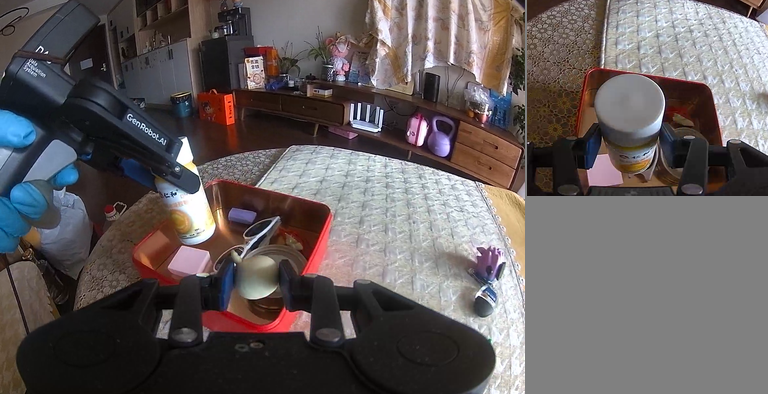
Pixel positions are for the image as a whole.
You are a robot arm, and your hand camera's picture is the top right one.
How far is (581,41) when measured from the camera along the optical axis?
37.6 cm

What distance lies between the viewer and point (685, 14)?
500mm

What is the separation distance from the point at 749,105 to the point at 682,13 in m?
0.278

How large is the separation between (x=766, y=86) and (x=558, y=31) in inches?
19.00

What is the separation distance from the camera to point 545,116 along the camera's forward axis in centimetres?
28.2

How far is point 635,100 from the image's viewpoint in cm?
11.5

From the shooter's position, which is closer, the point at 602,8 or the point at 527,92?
the point at 527,92

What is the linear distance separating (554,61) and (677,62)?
9.02 inches

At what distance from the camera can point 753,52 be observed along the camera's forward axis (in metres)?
0.511

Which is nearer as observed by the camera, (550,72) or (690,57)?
(550,72)

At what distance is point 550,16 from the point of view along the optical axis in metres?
0.387

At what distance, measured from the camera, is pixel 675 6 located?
498 millimetres

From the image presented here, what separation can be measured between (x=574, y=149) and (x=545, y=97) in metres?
0.235

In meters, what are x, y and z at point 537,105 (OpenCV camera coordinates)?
(-0.164, 0.014, 0.287)

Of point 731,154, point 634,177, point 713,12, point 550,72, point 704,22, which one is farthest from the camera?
point 713,12

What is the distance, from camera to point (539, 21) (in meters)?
0.371

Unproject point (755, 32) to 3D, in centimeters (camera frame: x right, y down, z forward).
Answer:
(34.6, -19.7, 58.0)
